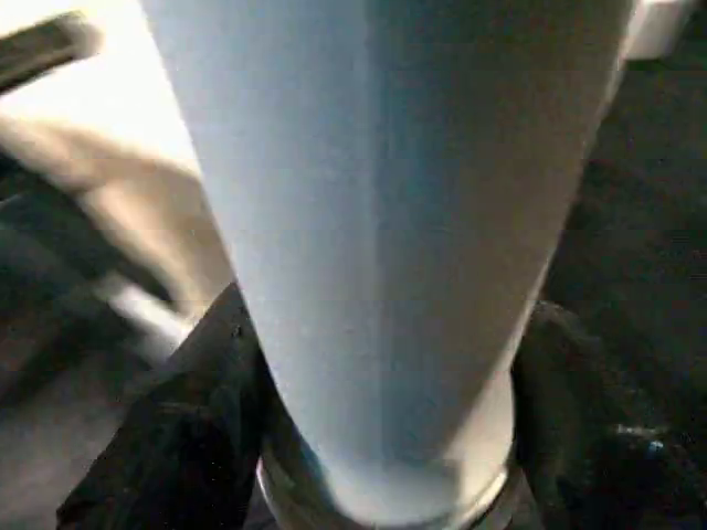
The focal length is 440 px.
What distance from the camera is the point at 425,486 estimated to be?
2.99 inches

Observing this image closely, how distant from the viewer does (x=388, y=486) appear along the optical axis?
7.6 cm

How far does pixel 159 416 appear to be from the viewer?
0.060m

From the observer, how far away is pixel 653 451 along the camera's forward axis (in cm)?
5.7

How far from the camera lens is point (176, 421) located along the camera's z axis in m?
0.060

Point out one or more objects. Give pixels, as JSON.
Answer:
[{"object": "tube", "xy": [387, 221]}]

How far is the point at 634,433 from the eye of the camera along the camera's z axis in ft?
0.192

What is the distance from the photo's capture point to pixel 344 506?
8.0 centimetres
